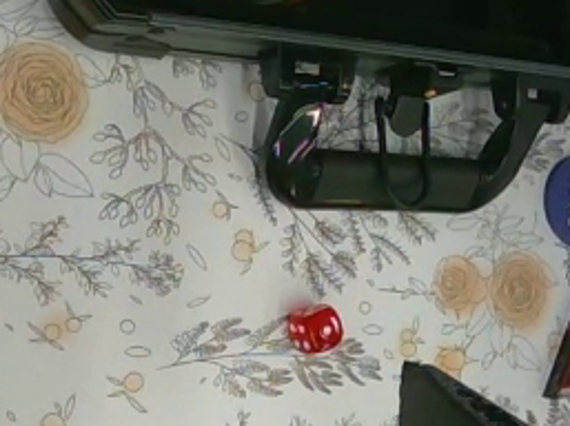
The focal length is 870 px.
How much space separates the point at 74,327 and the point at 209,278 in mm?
62

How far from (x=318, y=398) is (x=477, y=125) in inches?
6.26

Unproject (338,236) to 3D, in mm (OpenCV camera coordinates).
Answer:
(23, 11, 402)

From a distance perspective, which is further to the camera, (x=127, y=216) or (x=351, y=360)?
(x=351, y=360)

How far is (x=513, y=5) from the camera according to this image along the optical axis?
1.450 ft

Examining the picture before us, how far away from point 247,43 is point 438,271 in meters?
0.159

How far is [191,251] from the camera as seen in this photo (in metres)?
0.364

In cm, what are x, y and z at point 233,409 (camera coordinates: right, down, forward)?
(-2.2, 8.5, 37.0)

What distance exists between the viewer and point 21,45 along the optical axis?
33.0cm

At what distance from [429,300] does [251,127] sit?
0.408 feet

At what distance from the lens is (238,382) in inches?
14.62

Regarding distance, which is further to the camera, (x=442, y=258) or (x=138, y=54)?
(x=442, y=258)

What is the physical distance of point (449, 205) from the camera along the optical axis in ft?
1.367

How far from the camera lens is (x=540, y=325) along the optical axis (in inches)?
18.26

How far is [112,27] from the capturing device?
306mm

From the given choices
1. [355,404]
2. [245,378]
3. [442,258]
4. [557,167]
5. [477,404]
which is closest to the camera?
[477,404]

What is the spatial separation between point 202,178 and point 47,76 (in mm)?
77

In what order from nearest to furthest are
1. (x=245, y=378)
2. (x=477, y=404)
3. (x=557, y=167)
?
(x=477, y=404)
(x=245, y=378)
(x=557, y=167)

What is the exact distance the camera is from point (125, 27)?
12.06 inches

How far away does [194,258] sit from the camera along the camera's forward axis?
0.364 m

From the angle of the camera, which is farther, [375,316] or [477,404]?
[375,316]

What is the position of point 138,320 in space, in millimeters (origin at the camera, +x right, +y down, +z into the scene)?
(-60, 44, 349)

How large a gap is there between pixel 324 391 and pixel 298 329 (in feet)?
0.120
